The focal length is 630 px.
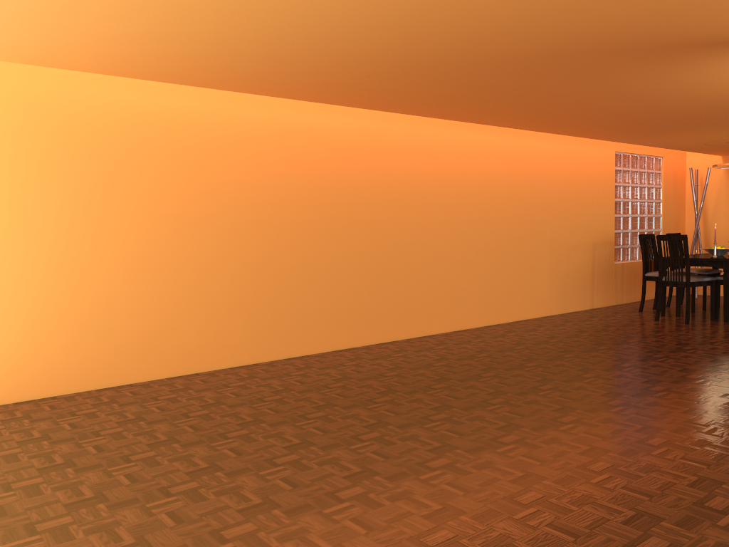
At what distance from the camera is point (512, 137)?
5.90m

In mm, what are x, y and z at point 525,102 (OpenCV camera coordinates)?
(1063, -1129, 4179)

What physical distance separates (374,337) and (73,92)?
2.70 metres

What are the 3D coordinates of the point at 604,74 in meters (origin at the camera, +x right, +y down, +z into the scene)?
(1.31, -1.08, 3.44)

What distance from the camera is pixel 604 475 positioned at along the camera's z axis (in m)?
2.26

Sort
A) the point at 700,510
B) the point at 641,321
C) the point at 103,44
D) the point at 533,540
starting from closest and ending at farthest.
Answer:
the point at 533,540 → the point at 700,510 → the point at 103,44 → the point at 641,321

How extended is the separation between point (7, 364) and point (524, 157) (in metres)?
4.61

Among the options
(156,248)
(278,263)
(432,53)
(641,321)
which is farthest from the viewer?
(641,321)

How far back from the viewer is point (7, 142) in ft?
11.0

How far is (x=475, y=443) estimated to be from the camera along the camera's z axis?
2.62 m

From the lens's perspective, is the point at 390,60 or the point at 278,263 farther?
the point at 278,263

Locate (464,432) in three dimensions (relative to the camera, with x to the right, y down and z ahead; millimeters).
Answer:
(438, 696, 2763)

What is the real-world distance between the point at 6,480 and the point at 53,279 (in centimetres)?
145

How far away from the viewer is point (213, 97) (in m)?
4.05

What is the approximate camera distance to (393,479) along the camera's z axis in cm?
226

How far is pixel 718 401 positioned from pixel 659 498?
1.38m

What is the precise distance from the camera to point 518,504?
2035 millimetres

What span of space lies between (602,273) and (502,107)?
331cm

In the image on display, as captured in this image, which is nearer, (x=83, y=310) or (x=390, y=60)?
(x=390, y=60)

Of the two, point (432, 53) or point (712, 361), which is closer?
point (432, 53)

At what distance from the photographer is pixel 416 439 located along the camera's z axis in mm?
2691

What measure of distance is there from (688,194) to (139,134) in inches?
273

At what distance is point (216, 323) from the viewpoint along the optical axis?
413 centimetres
